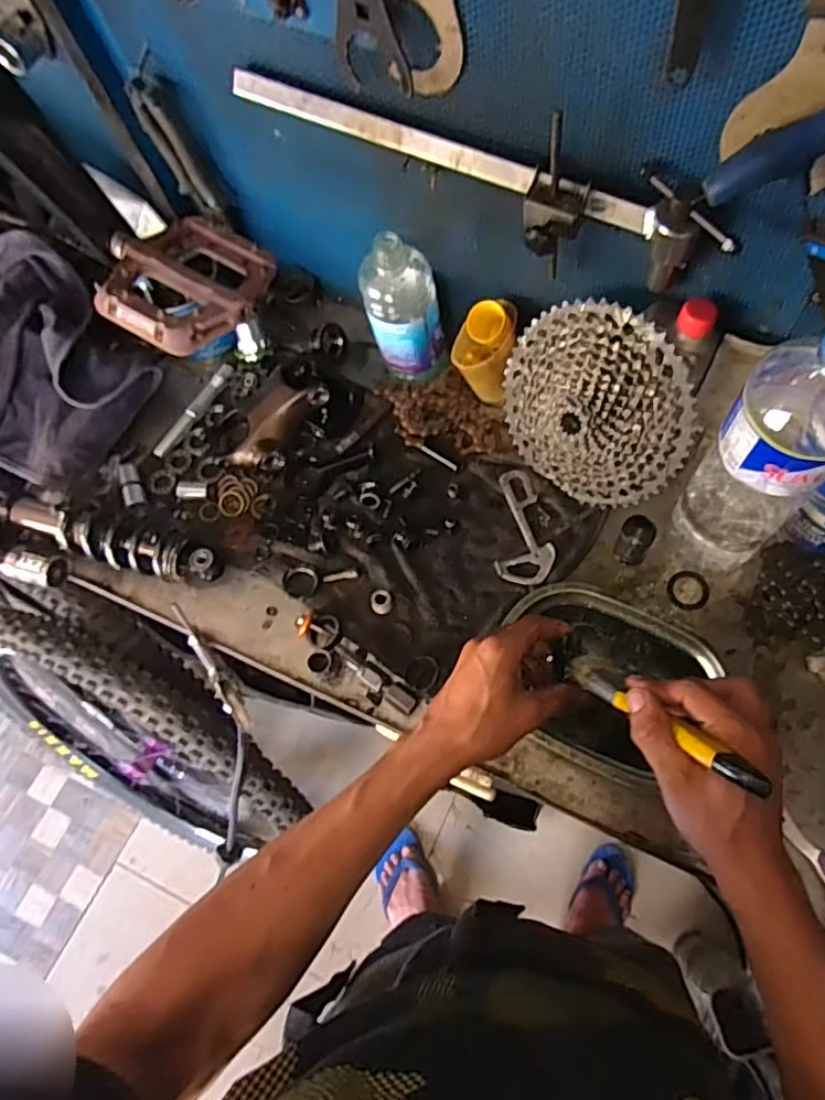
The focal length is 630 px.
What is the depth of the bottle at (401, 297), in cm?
66.4
